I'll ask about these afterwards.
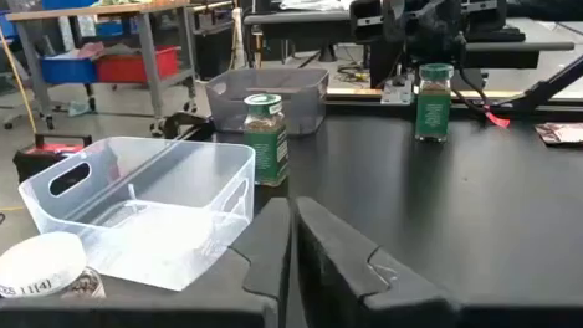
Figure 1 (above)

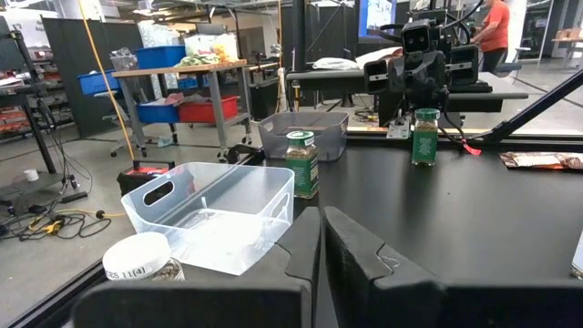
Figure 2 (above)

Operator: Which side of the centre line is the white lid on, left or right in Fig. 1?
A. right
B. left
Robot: B.
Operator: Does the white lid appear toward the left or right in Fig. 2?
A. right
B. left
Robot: B.
